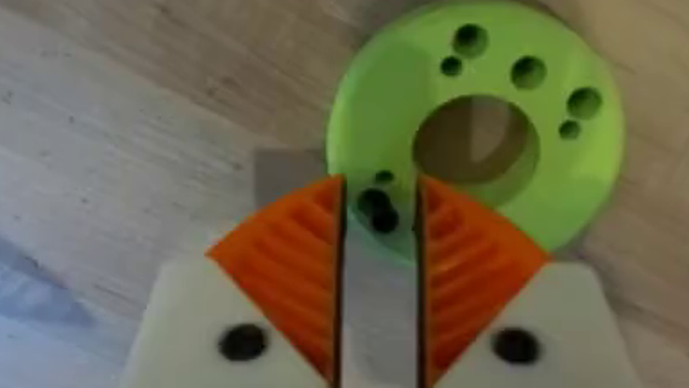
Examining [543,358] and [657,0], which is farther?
[657,0]

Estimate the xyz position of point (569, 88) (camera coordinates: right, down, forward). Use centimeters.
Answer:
(6.9, -3.3, 19.8)

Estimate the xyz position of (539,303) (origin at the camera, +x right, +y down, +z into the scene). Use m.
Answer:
(0.039, 0.022, 0.131)

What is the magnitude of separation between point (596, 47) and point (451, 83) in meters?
0.046

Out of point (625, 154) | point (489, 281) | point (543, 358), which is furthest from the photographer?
point (625, 154)

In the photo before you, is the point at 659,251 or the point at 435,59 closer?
the point at 435,59

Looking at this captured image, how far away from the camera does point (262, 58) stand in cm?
20.4

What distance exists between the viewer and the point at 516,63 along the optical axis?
0.202 metres

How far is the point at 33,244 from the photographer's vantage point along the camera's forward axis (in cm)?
23.8

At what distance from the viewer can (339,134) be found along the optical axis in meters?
0.205

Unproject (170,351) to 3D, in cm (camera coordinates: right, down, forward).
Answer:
(-3.2, 2.9, 12.2)

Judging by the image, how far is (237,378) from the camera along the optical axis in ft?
0.377

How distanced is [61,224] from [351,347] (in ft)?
0.373

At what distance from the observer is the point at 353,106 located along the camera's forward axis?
201mm

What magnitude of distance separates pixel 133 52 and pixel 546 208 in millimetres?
140

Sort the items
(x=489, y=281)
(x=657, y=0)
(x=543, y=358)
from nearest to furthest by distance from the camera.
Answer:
(x=543, y=358) < (x=489, y=281) < (x=657, y=0)

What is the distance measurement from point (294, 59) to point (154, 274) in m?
0.096

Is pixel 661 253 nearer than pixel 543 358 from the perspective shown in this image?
No

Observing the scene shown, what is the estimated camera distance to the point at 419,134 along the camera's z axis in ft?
0.713

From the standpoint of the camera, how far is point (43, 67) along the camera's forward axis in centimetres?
20.9

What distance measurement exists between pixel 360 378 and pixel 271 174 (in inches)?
3.61

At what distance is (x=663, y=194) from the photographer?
218mm

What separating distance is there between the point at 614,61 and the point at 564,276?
92 millimetres
